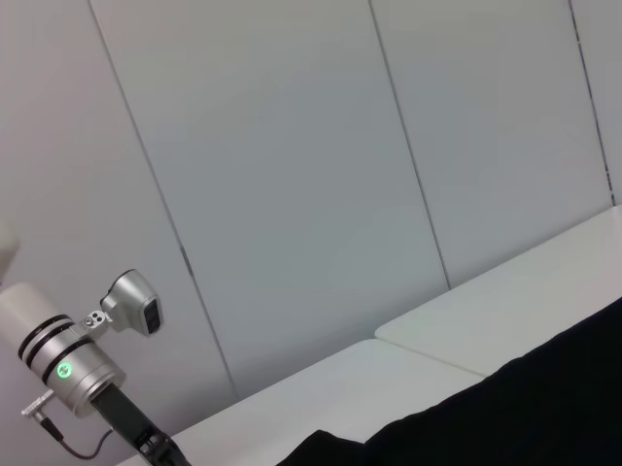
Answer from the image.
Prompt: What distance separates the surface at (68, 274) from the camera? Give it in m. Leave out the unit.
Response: 0.780

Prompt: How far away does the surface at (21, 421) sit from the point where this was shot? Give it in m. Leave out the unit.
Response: 0.764

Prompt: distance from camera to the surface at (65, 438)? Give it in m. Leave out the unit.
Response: 0.790

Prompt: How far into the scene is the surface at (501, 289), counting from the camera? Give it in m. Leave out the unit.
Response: 0.902

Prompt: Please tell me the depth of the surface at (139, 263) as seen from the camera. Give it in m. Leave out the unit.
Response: 0.811

